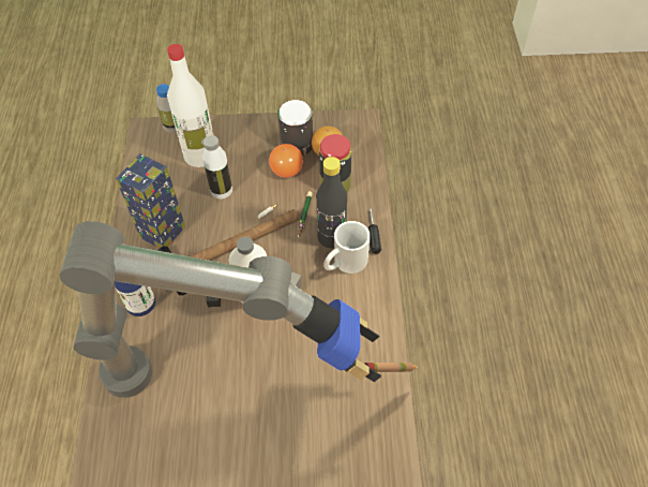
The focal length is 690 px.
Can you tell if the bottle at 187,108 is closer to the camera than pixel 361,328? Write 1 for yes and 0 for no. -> 0
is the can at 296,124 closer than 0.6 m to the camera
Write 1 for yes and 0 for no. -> 0
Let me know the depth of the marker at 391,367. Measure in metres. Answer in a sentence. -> That's 1.14 m.
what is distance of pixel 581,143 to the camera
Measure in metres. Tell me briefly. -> Depth: 2.55 m.
